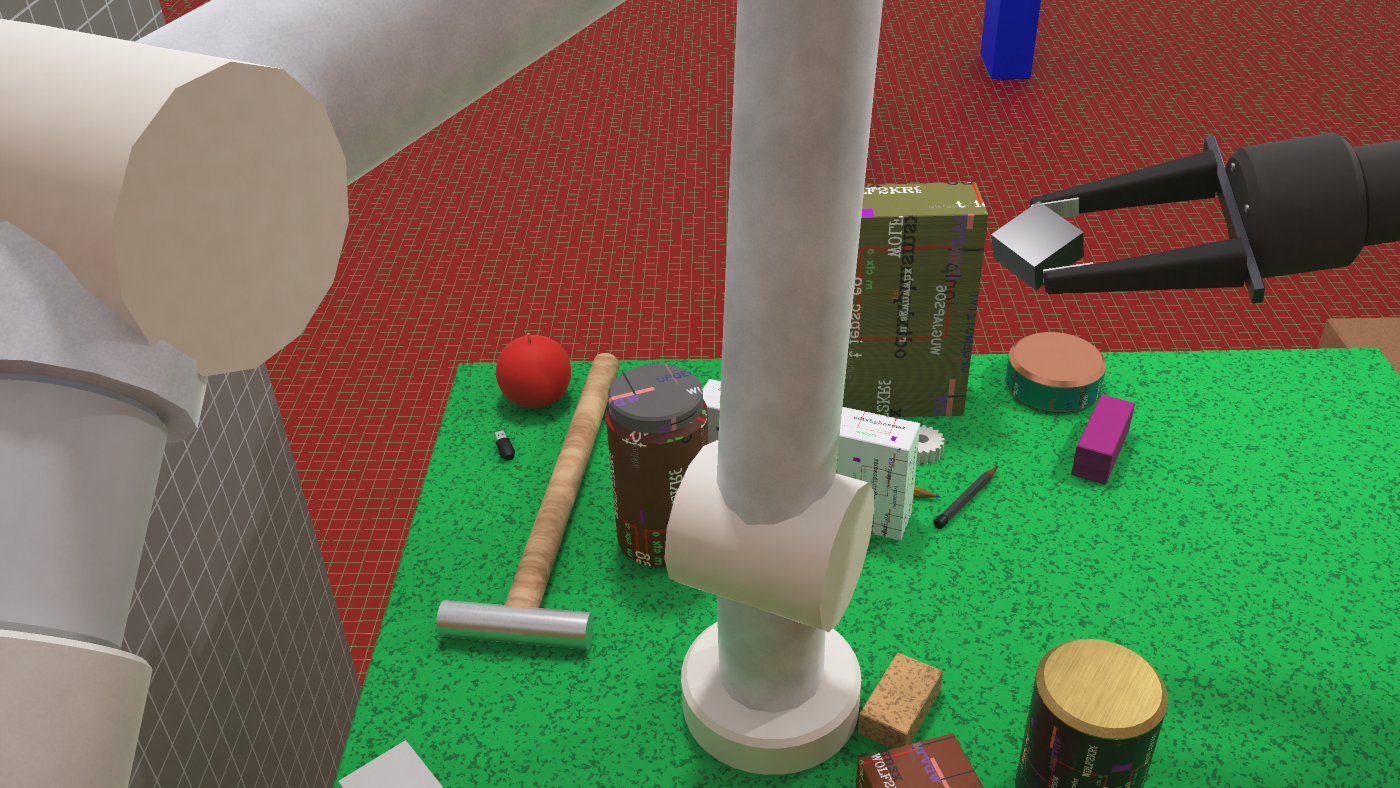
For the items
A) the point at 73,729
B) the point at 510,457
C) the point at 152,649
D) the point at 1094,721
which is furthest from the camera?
the point at 510,457

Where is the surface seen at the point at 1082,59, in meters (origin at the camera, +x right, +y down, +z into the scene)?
(1.120, -0.980, 3.626)

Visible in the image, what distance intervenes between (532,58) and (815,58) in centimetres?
17.4

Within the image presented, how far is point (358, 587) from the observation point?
6.491ft

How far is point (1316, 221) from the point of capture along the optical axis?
67.9 cm

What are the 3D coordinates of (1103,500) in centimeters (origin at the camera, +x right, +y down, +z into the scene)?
(32.8, 8.7, 100.7)

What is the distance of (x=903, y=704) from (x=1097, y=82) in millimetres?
3045

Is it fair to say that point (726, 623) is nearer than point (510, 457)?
Yes

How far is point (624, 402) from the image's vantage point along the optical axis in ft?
2.909

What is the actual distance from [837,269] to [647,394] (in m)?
0.283

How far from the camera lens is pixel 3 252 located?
33.3 cm

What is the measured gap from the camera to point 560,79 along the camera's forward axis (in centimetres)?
362.7

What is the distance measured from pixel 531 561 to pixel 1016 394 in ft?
1.528

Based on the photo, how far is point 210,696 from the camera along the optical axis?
42.27 inches

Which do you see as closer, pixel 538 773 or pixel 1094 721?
pixel 1094 721

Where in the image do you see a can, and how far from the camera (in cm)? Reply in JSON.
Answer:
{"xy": [1091, 718], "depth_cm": 69.8}

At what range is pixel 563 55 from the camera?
3777 mm

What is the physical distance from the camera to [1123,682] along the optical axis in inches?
28.26

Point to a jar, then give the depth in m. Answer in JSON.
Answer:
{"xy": [651, 451], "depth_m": 0.884}
